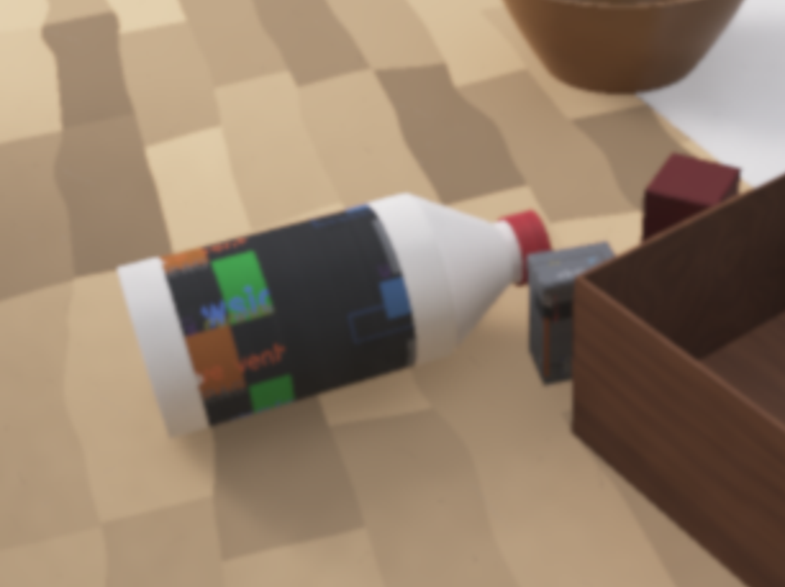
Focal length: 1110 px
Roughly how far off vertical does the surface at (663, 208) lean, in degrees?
1
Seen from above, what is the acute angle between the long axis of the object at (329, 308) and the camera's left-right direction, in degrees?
19
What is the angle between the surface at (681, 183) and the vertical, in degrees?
89
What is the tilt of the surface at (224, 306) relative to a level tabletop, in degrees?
36
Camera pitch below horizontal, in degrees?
38
